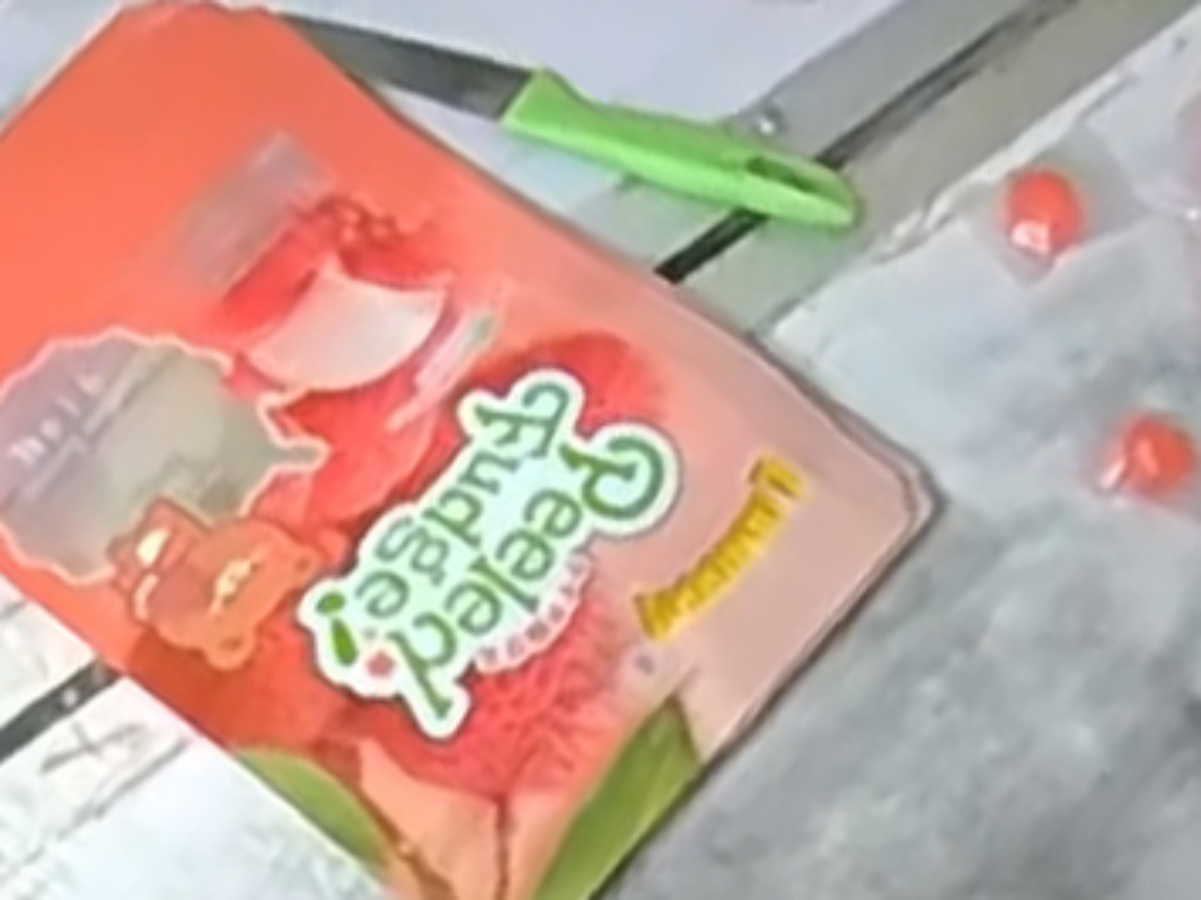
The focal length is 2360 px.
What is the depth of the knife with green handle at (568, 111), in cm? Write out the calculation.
Edge pixels: (289, 23), (860, 202)
True span ≈ 17.1 cm
Apparent span = √((860 - 289)² + (202 - 23)²) = 598 px
Depth = focal length × true span / apparent span = 2360 × 17.1 / 598 = 67.5 cm
